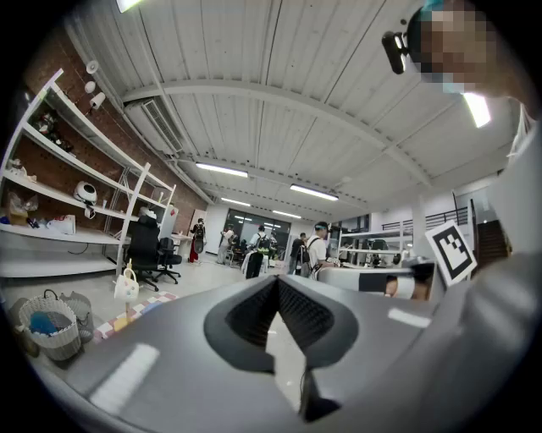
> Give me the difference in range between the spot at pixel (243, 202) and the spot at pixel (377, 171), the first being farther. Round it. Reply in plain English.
By about 2.9m.
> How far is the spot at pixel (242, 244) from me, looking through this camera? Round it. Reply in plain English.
The camera is 5.2m from the spot at pixel (242, 244).
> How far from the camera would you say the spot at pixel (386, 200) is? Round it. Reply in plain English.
Looks like 2.9m.
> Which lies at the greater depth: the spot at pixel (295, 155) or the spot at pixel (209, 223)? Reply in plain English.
The spot at pixel (209, 223) lies farther out.
